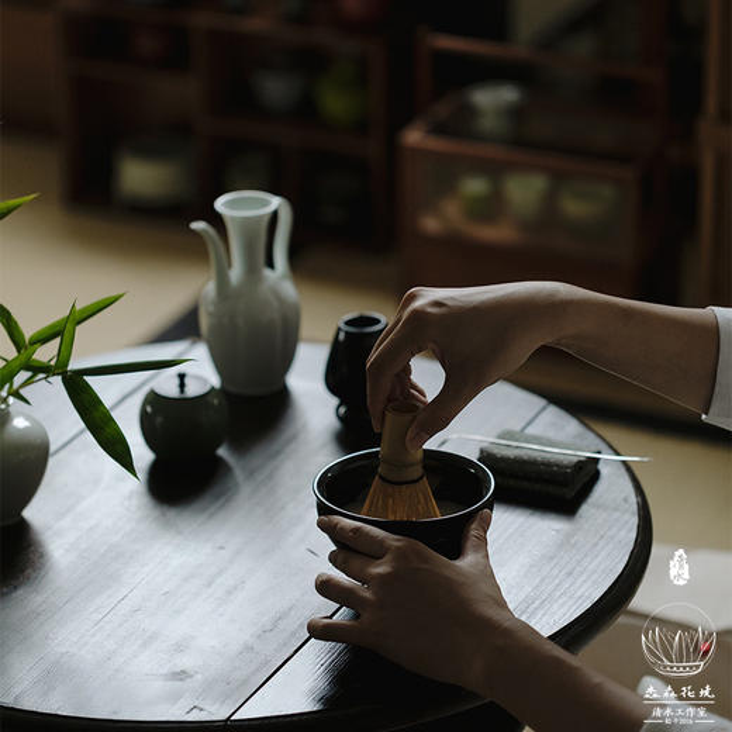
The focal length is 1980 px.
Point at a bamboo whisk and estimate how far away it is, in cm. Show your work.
Location: (400, 472)
Edges: (397, 401), (401, 520)
Size in the image = √((401 - 397)² + (520 - 401)²) = 119 px
Physical size ≈ 8.4 cm
Distance from the camera = focal length · physical size / size in the image = 1980 · 8.4 / 119 = 139.8 cm
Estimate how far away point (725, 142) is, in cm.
263.4
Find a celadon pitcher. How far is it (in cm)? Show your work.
Location: (249, 294)
Edges: (247, 190), (252, 394)
Size in the image = √((252 - 247)² + (394 - 190)²) = 204 px
Physical size ≈ 18.4 cm
Distance from the camera = focal length · physical size / size in the image = 1980 · 18.4 / 204 = 178.6 cm
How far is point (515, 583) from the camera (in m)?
1.477
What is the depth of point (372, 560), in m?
1.374
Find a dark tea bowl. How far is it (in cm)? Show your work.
Location: (445, 484)
Edges: (313, 486), (491, 503)
Size in the image = √((491 - 313)² + (503 - 486)²) = 179 px
Physical size ≈ 13.3 cm
Distance from the camera = focal length · physical size / size in the image = 1980 · 13.3 / 179 = 147.1 cm
